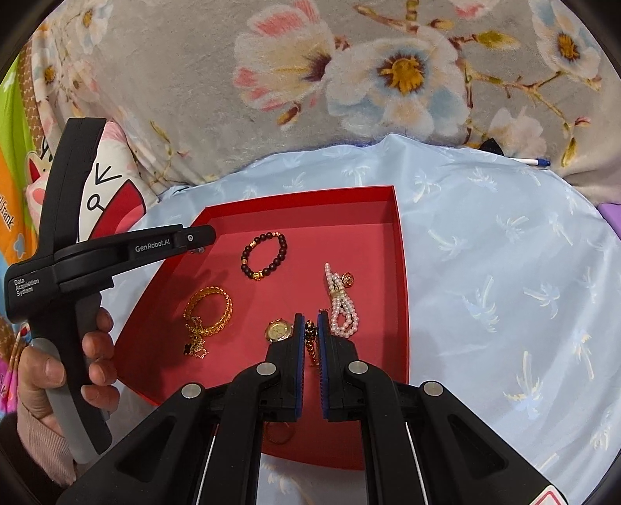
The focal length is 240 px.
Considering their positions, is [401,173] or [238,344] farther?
[401,173]

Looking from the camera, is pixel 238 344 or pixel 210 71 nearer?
pixel 238 344

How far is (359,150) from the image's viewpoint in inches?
14.25

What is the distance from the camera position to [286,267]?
252 mm

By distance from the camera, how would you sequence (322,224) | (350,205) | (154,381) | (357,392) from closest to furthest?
1. (357,392)
2. (154,381)
3. (350,205)
4. (322,224)

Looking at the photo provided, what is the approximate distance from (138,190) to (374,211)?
524 millimetres

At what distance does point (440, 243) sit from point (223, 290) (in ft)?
0.750

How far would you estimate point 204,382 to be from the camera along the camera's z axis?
173mm

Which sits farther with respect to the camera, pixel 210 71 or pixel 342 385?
pixel 210 71

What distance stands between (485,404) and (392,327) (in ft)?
0.324

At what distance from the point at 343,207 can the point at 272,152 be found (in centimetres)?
24.6

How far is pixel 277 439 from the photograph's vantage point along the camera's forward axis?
13.0 cm

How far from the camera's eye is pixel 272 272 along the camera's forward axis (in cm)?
25.1

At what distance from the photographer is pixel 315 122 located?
0.365 meters

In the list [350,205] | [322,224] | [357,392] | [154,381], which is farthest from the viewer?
[322,224]

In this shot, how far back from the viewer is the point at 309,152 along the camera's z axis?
0.405 m

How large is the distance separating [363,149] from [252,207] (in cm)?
20.4

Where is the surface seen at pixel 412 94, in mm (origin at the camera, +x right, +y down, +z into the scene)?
(150, -237, 281)

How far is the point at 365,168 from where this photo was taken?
0.318 meters

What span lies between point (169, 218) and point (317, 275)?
0.334m

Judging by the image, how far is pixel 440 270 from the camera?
0.199m

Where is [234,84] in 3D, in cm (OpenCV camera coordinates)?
(-12.6, -28.0, 31.8)

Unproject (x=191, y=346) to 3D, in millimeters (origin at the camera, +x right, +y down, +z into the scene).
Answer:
(-114, 88, 198)
